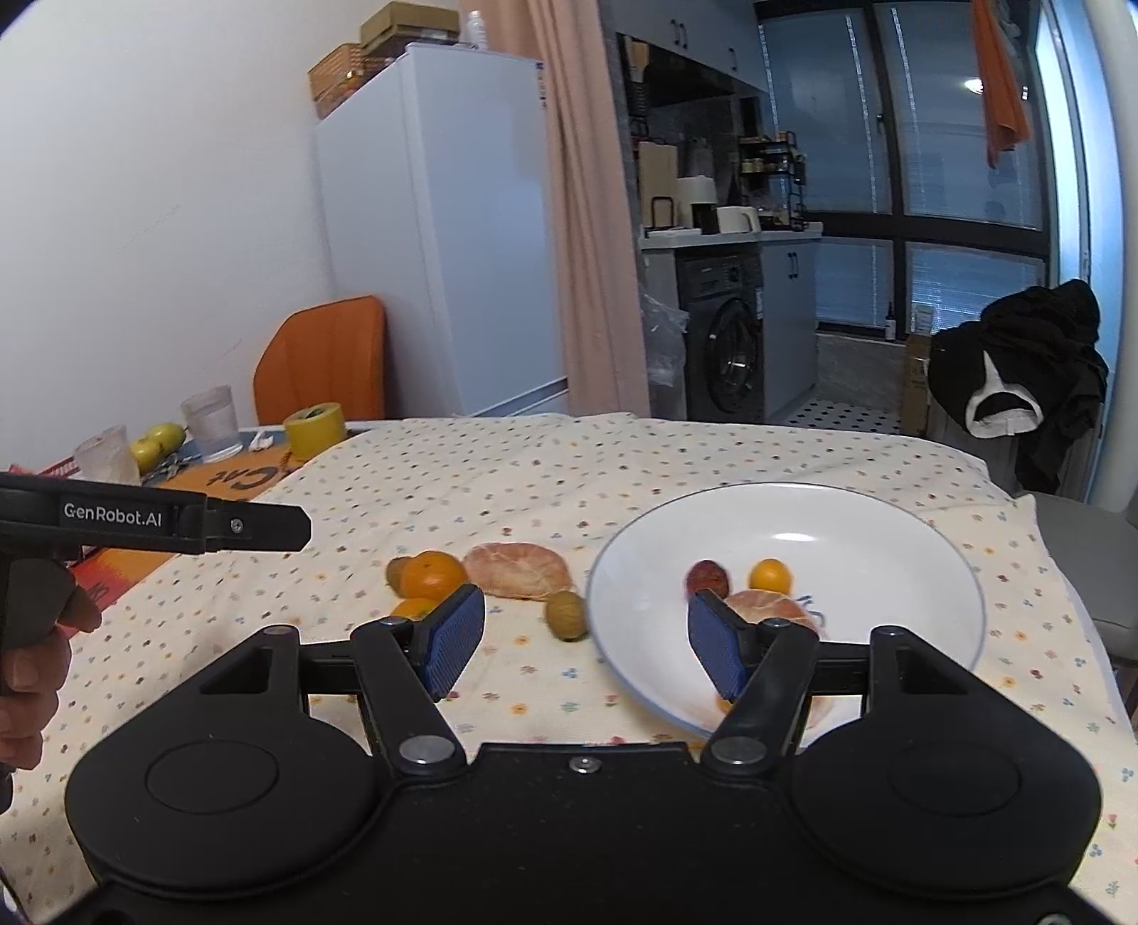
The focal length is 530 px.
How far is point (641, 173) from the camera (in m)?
1.507
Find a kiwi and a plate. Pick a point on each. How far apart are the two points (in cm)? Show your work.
Kiwi: pixel (567, 612), depth ≈ 27.6 cm
Plate: pixel (854, 513), depth ≈ 30.2 cm
Offset across the image ≈ 18.4 cm
Depth offset = 30.2 - 27.6 = 2.6 cm
Total distance = √(offset across the image² + depth offset²) = √(18.4² + 2.6²) = 18.6 cm
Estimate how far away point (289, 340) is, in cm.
122.9
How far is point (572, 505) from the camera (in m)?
0.408
